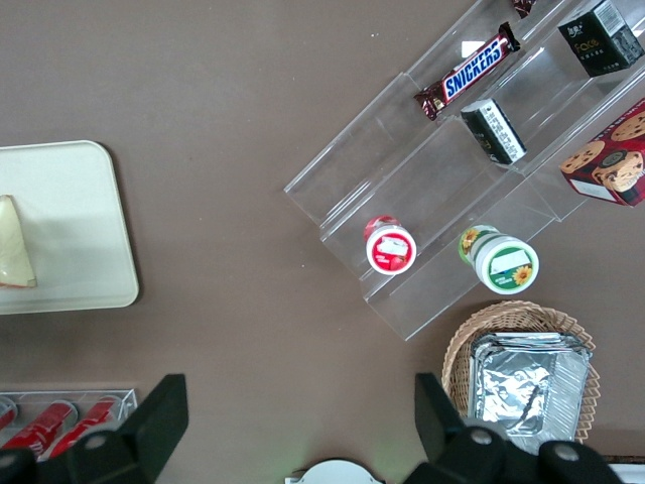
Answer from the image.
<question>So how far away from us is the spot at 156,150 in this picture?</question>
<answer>0.580 m</answer>
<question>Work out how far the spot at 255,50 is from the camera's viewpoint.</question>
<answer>0.540 m</answer>
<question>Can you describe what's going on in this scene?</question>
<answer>Various food items are laid out on a plain brownish-grey surface, seen from above with dark gripper fingers at the bottom edge. A clear stepped rack holds snacks and small tubs, with a foil-wrapped item in a wicker basket below it. On the left are a pale tray with a wedge-shaped food item and a clear holder with red cans.</answer>
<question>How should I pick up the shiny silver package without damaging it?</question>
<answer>Grip it gently by its sides, since the foil wrapping could crumple or tear.</answer>
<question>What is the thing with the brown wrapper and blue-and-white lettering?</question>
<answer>A wrapped candy bar</answer>
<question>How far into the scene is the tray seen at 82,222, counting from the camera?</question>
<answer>0.613 m</answer>
